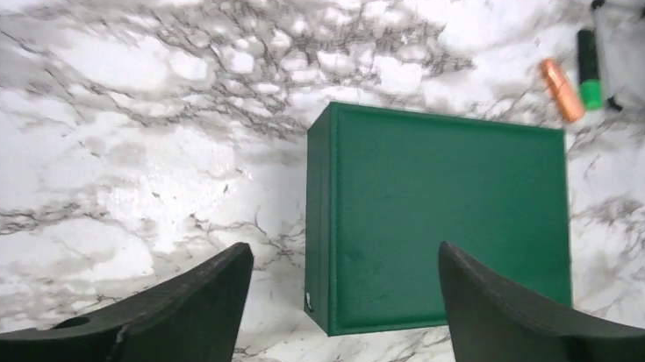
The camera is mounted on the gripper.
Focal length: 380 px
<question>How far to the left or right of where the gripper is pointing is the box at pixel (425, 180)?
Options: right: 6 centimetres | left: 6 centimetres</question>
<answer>right: 6 centimetres</answer>
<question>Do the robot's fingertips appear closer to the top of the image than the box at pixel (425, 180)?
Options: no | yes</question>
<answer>no</answer>
